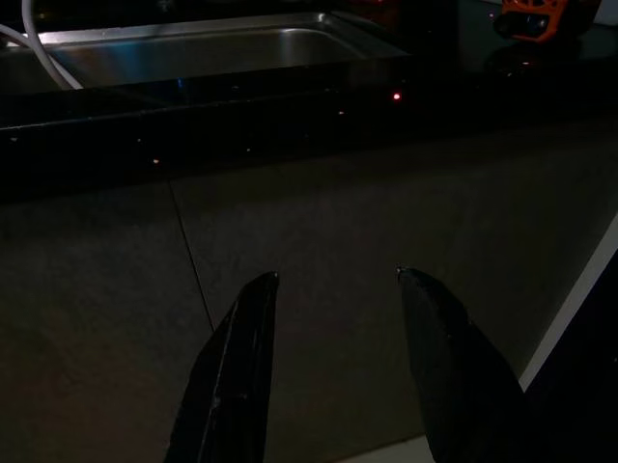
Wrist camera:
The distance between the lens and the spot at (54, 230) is 32.5 centimetres.
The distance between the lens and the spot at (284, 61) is 68.0 centimetres.
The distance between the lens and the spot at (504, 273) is 52.9 centimetres.
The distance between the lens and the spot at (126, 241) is 35.1 centimetres.
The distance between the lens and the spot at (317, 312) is 47.8 centimetres.
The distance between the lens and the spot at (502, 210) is 45.4 centimetres.
